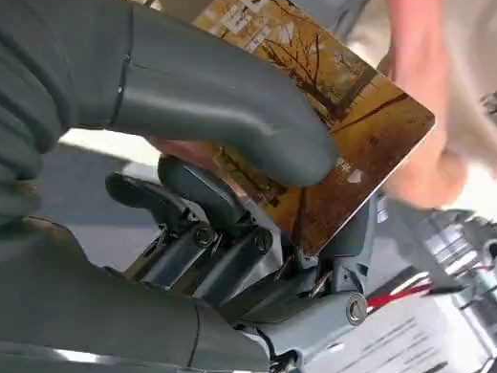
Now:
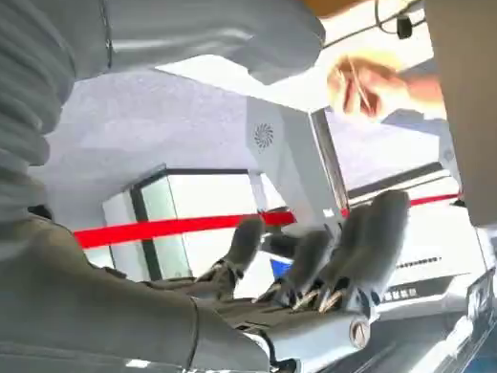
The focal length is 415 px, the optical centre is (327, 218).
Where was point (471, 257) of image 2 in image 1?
[473, 351]
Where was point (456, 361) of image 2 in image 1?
out of view
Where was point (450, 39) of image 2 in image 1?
out of view
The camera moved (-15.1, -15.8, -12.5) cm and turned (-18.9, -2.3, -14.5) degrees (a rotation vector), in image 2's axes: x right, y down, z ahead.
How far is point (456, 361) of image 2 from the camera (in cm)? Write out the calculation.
In image 1: out of view, so can't triangulate
Estimated depth ≈ 449.5 cm
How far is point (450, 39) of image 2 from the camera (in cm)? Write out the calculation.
In image 1: out of view, so can't triangulate
Estimated depth ≈ 34.5 cm
